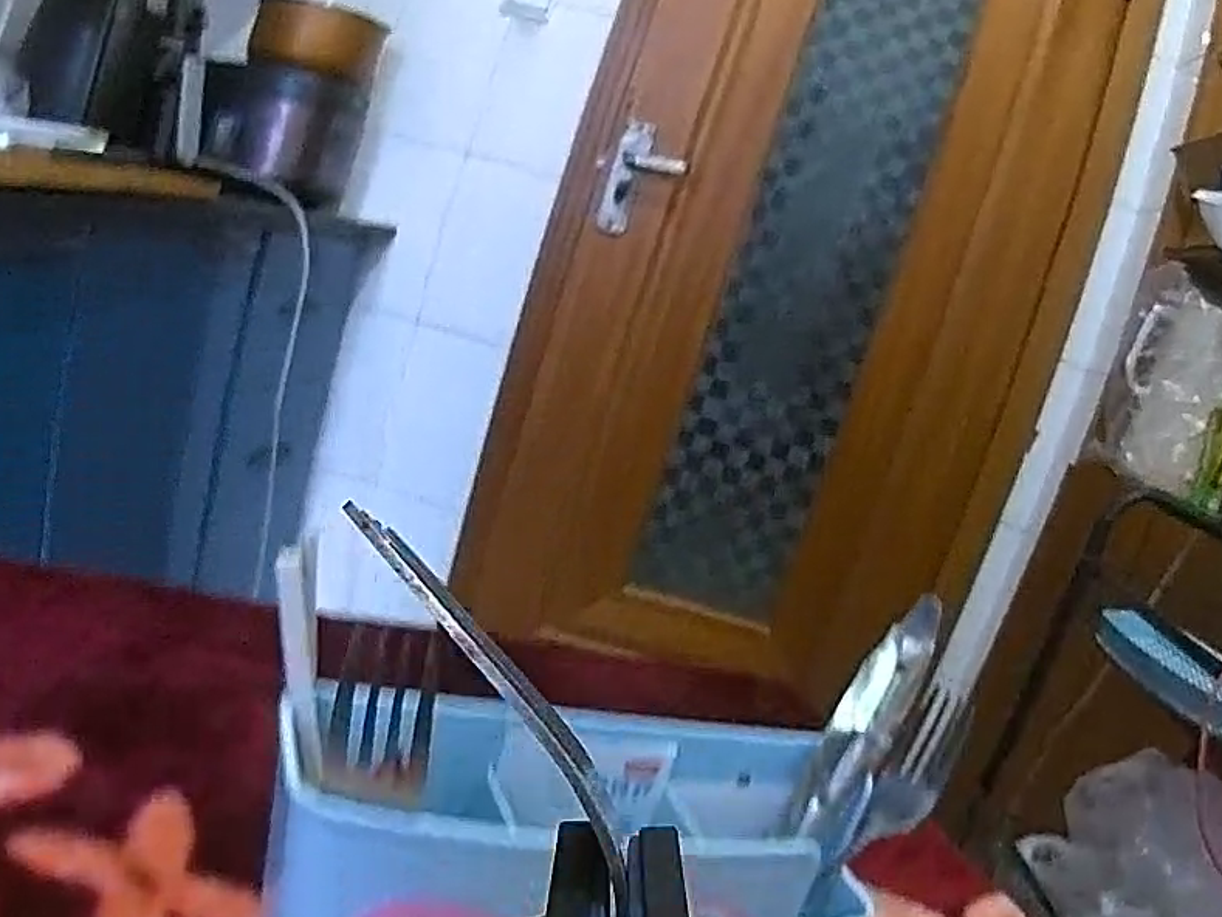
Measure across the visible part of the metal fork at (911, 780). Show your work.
True span ≈ 5.7 cm
Edge pixels: (883, 837), (955, 693)
Span in pixels = √((955 - 883)² + (837 - 693)²) = 161 px
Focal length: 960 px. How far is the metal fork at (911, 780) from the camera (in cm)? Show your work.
Distance from the camera = focal length × true span / span in pixels = 960 × 5.7 / 161 = 34.0 cm
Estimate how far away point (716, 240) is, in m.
1.394
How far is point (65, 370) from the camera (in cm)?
81.5
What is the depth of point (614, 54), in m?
1.328
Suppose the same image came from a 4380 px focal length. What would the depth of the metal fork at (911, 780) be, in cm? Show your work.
Distance from the camera = focal length × true span / span in pixels = 4380 × 5.7 / 161 = 155.1 cm
